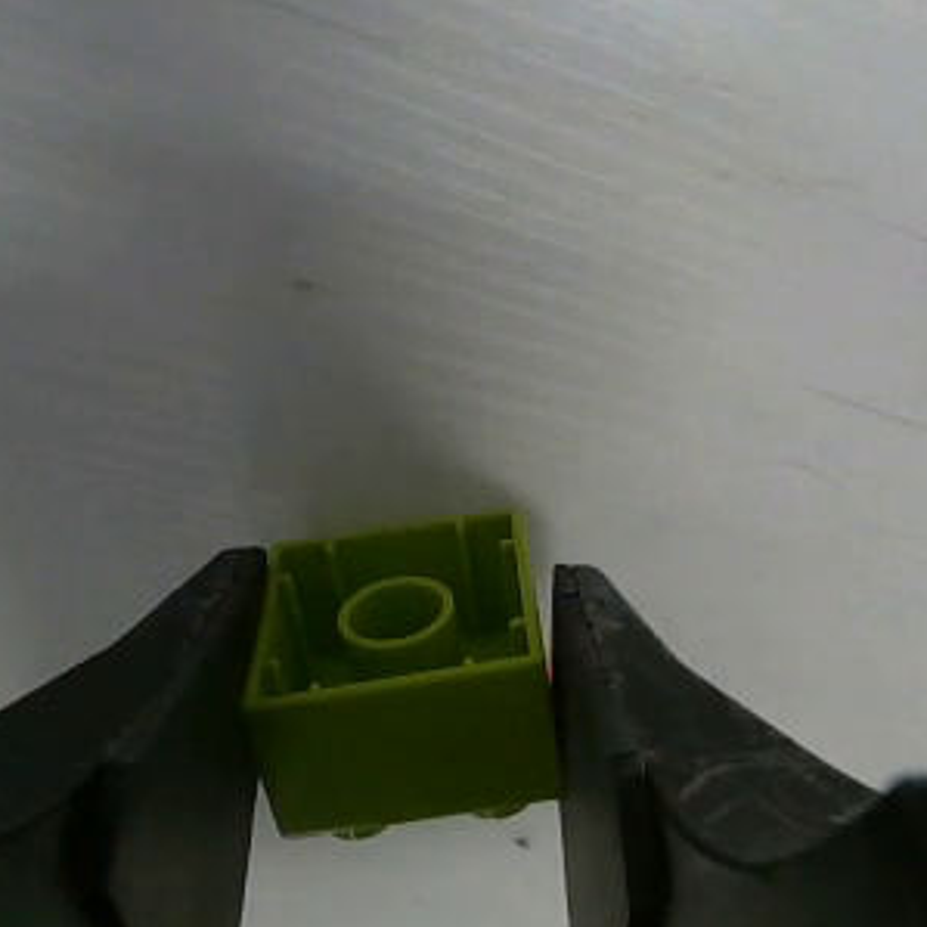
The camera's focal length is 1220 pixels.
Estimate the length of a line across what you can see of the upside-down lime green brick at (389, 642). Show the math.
True size ≈ 3.4 cm
Endpoints: (374, 530), (414, 819)
Size in pixels = √((414 - 374)² + (819 - 530)²) = 292 px
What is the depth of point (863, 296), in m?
0.149
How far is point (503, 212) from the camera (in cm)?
13.8
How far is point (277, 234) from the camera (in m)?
0.136
